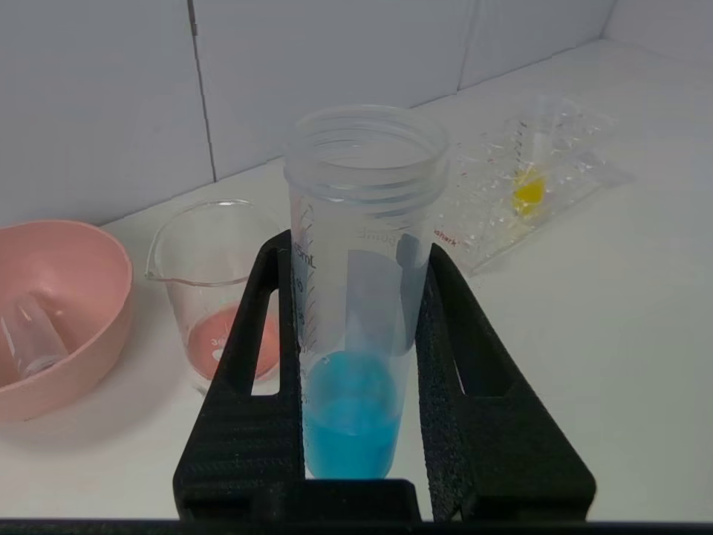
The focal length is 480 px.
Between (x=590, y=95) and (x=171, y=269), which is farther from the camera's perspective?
(x=590, y=95)

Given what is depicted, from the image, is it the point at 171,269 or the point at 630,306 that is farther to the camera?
the point at 630,306

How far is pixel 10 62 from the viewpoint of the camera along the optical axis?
0.32m

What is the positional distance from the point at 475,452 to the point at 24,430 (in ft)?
1.11

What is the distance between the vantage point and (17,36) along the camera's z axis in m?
0.31

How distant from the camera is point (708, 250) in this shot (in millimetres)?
476

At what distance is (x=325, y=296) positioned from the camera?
107mm

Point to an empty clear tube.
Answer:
(33, 338)

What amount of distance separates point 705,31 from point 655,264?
1.813 feet

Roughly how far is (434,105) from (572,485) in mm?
643

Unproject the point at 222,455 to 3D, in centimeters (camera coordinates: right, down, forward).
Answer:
(-2.0, 2.8, 6.9)

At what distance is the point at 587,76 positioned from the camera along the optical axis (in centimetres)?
75.5

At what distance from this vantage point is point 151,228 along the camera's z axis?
1.456 feet

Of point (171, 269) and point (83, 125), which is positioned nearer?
point (171, 269)

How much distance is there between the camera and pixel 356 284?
104 mm

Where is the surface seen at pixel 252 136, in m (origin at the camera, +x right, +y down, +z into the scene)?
(-0.113, -0.142, 0.510)

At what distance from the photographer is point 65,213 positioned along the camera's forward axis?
0.41 m

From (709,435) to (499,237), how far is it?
21.4 centimetres
